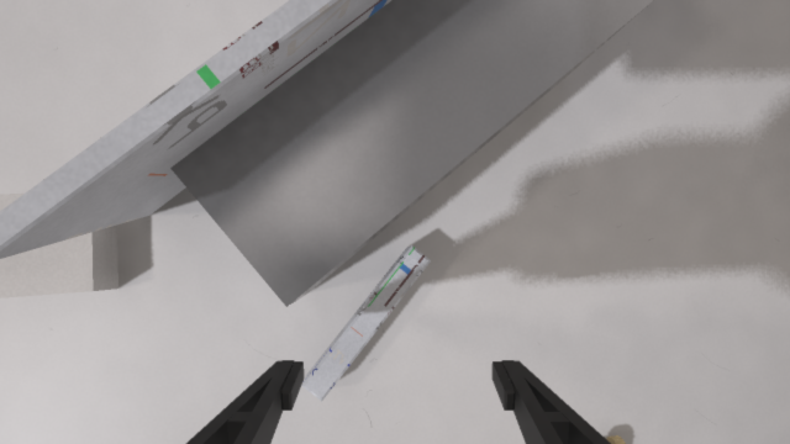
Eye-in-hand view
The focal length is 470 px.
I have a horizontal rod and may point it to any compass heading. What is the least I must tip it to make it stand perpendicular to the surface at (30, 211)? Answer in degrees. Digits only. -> 76
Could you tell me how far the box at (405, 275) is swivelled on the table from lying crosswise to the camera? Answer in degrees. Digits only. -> 52
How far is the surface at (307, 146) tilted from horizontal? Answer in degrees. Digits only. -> 0
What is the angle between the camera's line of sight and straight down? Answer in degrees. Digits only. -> 7
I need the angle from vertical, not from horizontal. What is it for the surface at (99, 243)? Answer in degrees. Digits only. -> 0
